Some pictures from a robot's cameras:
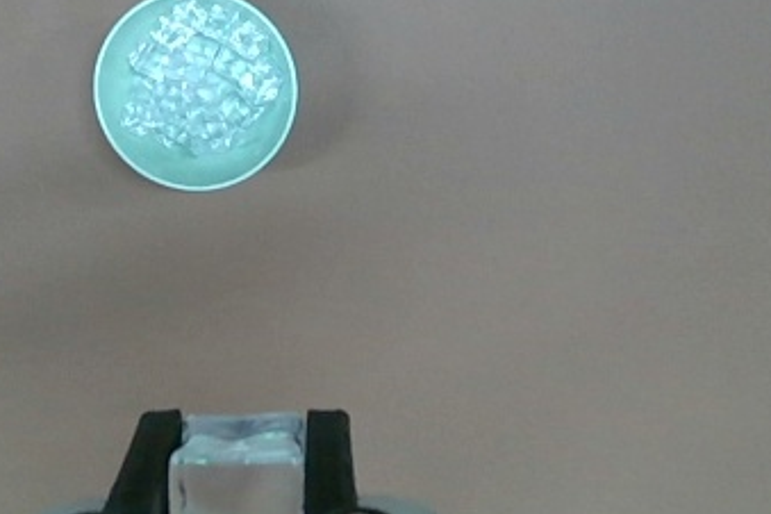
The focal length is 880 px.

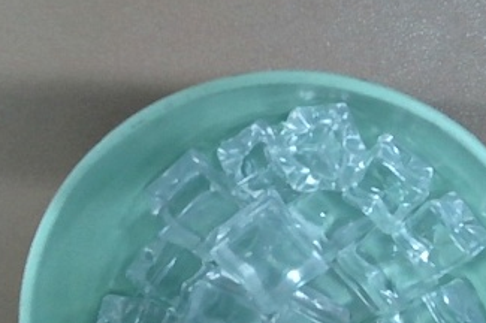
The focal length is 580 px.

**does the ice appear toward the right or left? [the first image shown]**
left

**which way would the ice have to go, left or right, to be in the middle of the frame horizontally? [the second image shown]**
left

